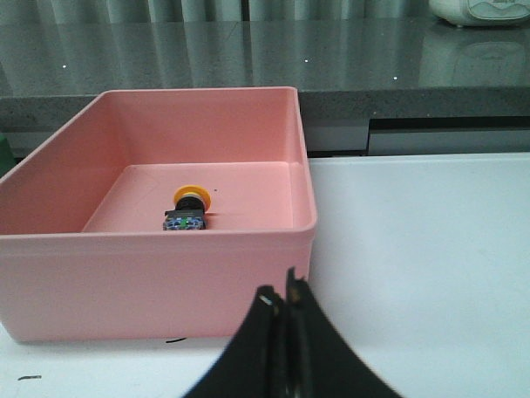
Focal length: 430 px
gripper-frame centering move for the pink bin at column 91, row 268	Left: 12.3 centimetres, then down: 6.9 centimetres
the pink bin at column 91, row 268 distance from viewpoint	27.9 centimetres
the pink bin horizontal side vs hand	Left
